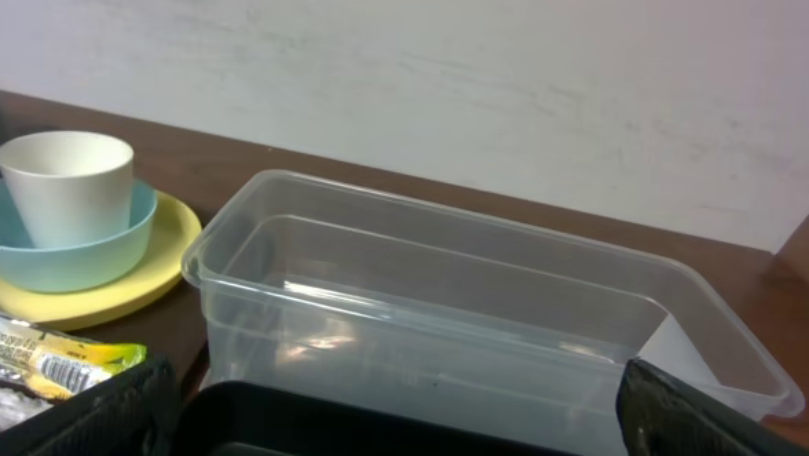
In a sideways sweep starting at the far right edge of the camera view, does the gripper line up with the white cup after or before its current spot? after
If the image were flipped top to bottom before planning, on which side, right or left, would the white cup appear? left
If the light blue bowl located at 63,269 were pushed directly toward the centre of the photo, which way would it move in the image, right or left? right
